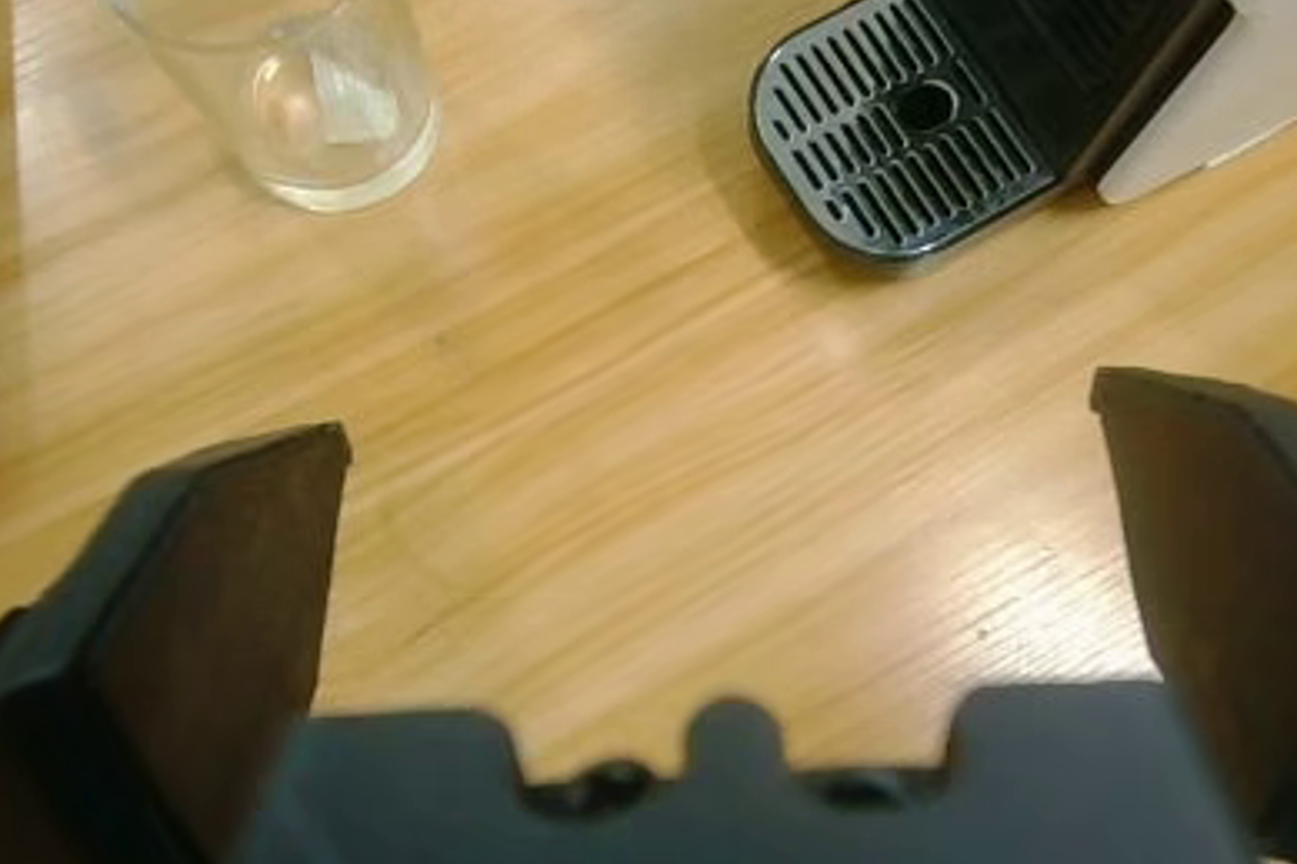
Q1. 200 millimeters wide hole, the drip tray located at (888, 135) pass or not
Answer yes or no.
A1. Yes

